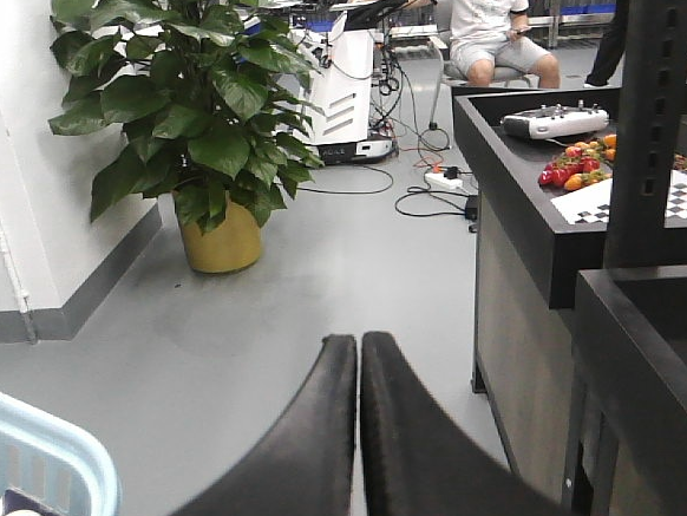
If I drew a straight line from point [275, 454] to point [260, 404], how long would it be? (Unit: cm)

~153.8cm

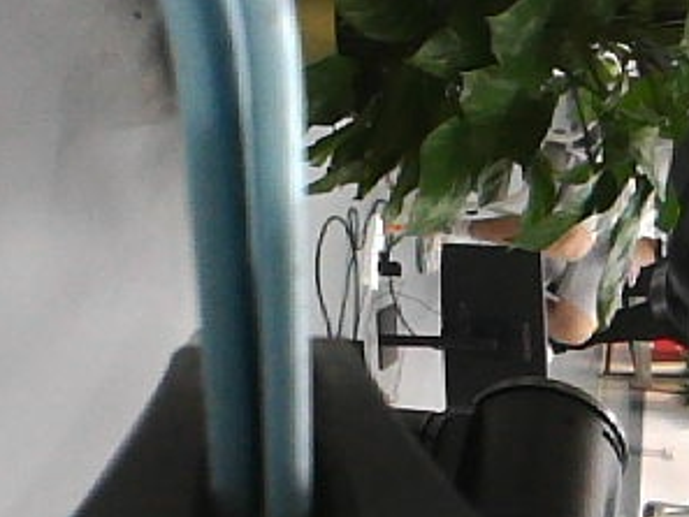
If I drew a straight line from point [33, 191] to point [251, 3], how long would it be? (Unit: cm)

~156.5cm

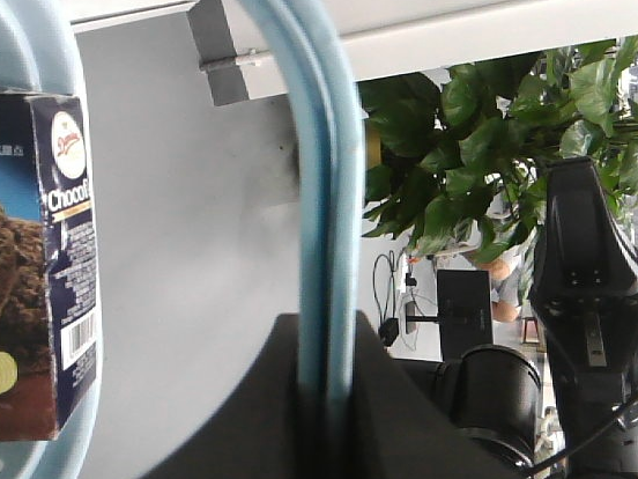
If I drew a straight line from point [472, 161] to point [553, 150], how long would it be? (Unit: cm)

~27.5cm

